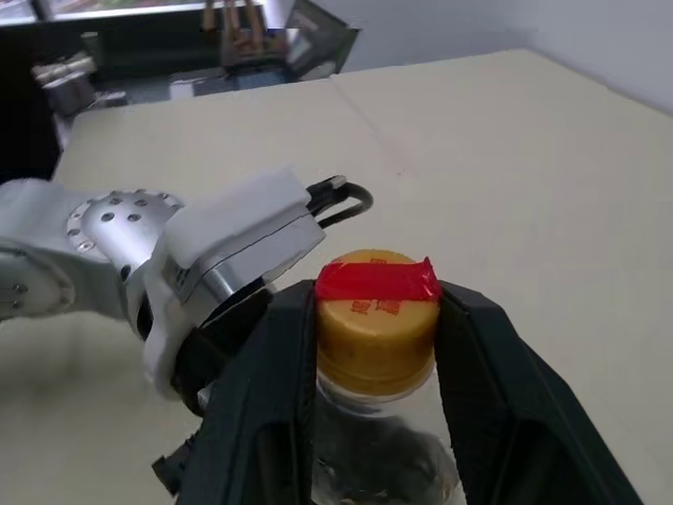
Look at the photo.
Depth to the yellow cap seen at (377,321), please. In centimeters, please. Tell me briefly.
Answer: Its depth is about 8.4 centimeters.
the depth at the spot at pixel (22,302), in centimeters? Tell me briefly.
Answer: The depth is 20.2 centimeters.
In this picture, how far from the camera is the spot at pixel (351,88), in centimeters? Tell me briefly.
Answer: It's 63.5 centimeters away.
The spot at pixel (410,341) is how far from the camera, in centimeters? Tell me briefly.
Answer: 8.3 centimeters from the camera.
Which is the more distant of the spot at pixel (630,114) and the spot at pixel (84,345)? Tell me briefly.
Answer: That's the spot at pixel (630,114).
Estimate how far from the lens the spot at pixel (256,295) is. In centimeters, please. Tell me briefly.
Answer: Estimated at 13.4 centimeters.
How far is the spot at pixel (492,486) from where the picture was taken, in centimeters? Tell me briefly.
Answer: The spot at pixel (492,486) sits about 6.8 centimeters away.
